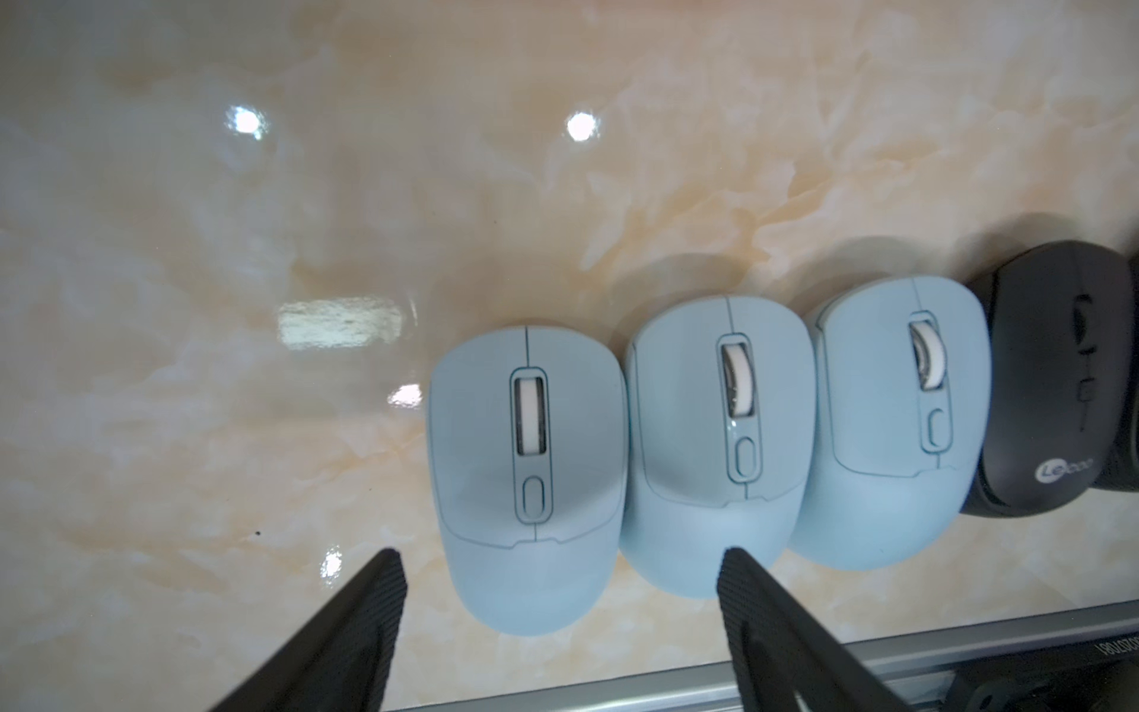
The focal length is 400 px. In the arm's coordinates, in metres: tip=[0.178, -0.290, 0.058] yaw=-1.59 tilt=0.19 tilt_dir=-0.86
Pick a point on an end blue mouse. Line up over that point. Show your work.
End blue mouse: pixel (526, 474)
Spot straight below the gripper: (557, 523)
Gap right in the picture ≈ -0.007 m
Gap up in the picture ≈ 0.013 m
Picture right, in the arm's axes = (cos(yaw), sin(yaw)) = (cos(-1.59), sin(-1.59)) = (-0.019, -1.000)
Picture up, in the arm's axes = (-sin(yaw), cos(yaw)) = (1.000, -0.019)
Move = gap right × picture right + gap up × picture up = -0.007 × (-0.019, -1.000) + 0.013 × (1.000, -0.019) = (0.013, 0.007) m
Target = tip + move = (0.178, -0.290) + (0.013, 0.007) = (0.191, -0.283) m
Distance to move = √(0.013² + 0.007²) = 0.015 m
Lined up to begin with (within 0.02 m)? 0.015 < 0.02, so yes
